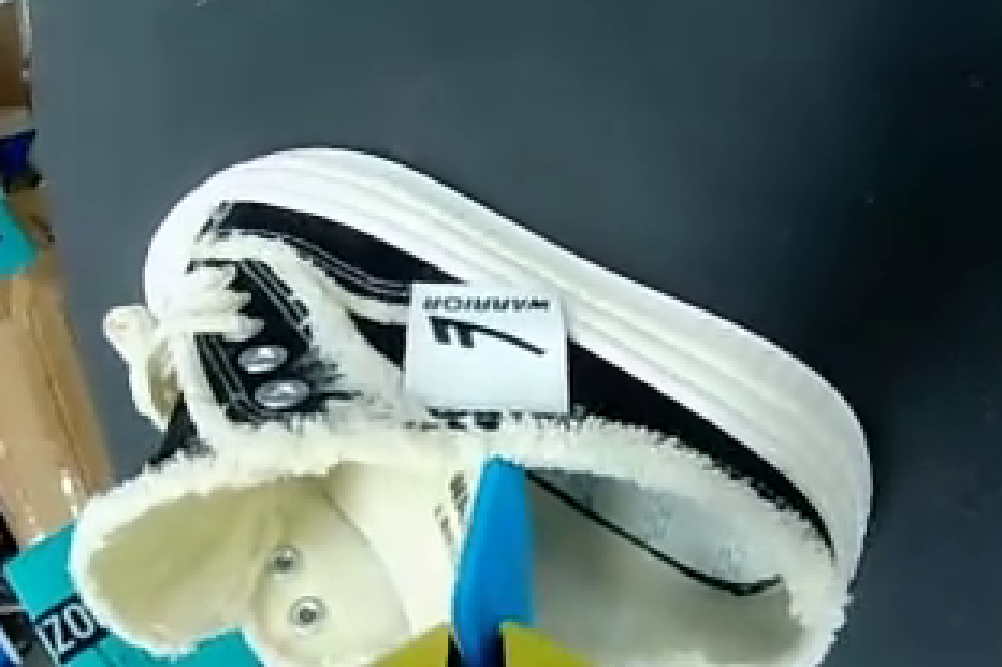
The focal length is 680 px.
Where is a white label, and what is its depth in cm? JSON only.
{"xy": [481, 343], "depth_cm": 14.5}
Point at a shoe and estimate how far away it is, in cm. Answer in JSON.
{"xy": [288, 520], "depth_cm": 18.3}
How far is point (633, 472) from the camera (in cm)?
12.6
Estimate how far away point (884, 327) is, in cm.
13.4
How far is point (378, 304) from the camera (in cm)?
16.5
